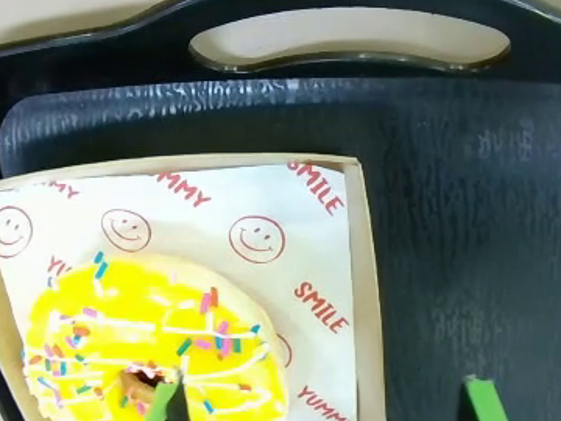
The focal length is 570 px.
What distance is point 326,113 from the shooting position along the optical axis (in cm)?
16.2

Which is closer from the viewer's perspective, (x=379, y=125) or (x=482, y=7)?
(x=482, y=7)

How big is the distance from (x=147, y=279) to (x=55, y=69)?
0.223 feet

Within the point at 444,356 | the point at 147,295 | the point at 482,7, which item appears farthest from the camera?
the point at 444,356

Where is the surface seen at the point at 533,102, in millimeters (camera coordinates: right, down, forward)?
(72, -32, 150)

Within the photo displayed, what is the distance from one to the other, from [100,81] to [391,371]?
0.138m

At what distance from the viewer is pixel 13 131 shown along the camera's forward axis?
18.1cm

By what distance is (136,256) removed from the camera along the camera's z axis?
0.154 m

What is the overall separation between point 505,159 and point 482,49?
3.4 cm

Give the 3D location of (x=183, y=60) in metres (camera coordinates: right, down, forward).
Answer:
(-0.027, -0.042, 0.152)

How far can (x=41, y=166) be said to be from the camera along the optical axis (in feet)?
0.603

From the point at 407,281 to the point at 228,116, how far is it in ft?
0.252

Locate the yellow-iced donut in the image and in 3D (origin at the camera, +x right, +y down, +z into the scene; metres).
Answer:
(158, 359), at (-0.036, 0.043, 0.160)

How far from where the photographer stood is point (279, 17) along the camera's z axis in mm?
151

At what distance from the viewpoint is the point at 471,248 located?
0.559 feet

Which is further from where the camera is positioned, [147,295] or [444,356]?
[444,356]

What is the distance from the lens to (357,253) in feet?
0.492

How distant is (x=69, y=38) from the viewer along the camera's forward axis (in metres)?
0.142
